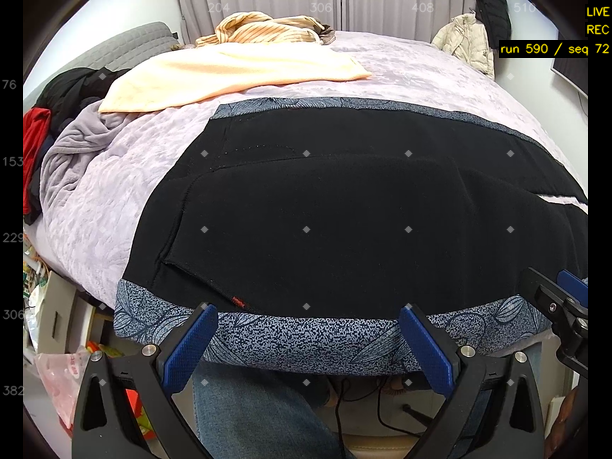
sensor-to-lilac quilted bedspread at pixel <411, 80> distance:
36 centimetres
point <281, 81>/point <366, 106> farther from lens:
Point <281, 81>
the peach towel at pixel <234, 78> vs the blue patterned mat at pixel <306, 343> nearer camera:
The blue patterned mat
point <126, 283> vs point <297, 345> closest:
Point <297, 345>
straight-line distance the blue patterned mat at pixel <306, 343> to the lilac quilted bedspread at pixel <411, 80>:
54 centimetres
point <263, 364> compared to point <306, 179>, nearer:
Point <263, 364>
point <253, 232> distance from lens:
15 centimetres
